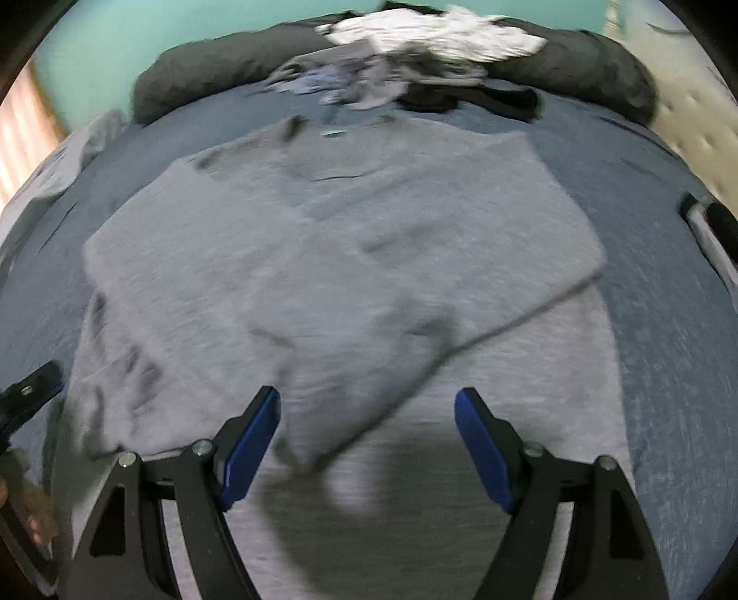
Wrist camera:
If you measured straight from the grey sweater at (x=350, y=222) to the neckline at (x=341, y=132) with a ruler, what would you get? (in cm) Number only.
20
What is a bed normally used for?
It is normally used for sleeping or resting on.
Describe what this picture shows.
A gripper with blue-padded jaws is held over a partly folded grey garment on a bed with a dark blue cover, with a pile of other clothes behind it.
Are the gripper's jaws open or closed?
Open
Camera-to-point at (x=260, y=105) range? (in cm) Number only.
43
